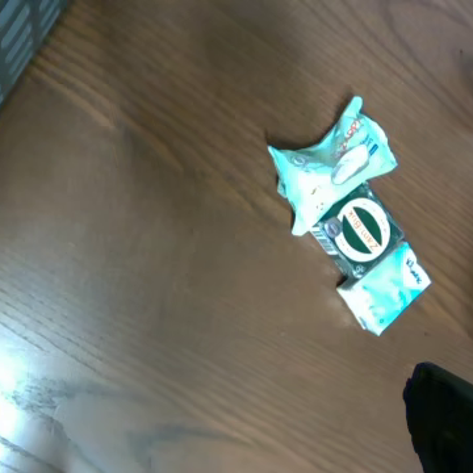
**Give me the side offset to the teal packet at (322, 170), measured from the fingertips. Measure in centimeters. Count left as positive.**
-10.3

**From this vantage point, how far off is the teal packet at (322, 170)? Measure in centimeters.**
35.0

